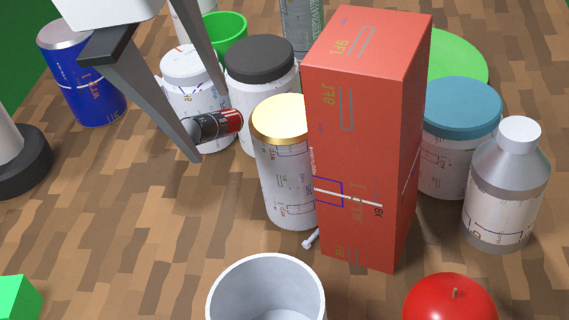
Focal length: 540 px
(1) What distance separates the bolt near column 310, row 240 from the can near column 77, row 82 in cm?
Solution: ~32.5cm
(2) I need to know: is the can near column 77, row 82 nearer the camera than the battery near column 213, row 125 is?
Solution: no
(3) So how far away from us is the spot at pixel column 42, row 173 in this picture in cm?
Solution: ~60.7cm
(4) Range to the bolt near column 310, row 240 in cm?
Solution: ~50.5cm
